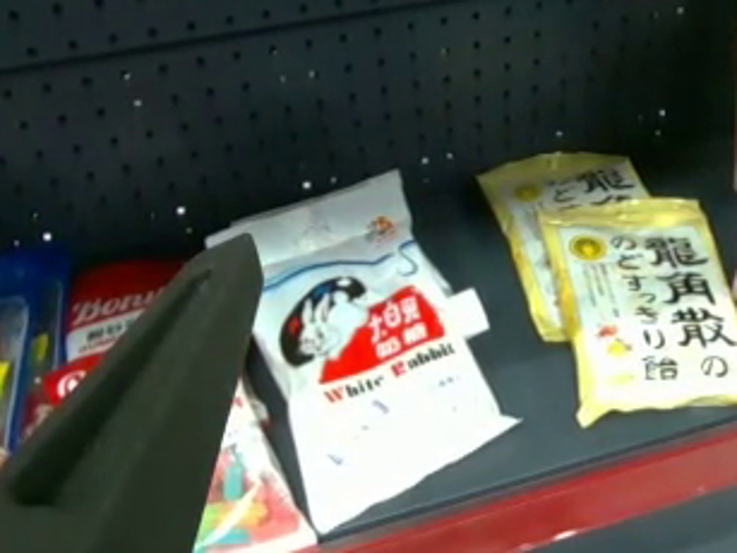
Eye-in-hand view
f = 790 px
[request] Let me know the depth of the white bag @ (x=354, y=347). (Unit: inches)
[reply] The white bag @ (x=354, y=347) sits about 20.0 inches away.
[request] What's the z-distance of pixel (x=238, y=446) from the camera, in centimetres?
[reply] Maybe 48.0 centimetres.
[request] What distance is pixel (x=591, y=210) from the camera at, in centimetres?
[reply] Maybe 59.5 centimetres.
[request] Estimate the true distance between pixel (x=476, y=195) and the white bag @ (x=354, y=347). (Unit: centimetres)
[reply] Approximately 20.4 centimetres.
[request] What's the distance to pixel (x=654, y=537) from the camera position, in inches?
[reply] The depth is 32.2 inches.
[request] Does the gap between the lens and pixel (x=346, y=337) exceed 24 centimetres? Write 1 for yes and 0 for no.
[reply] 1
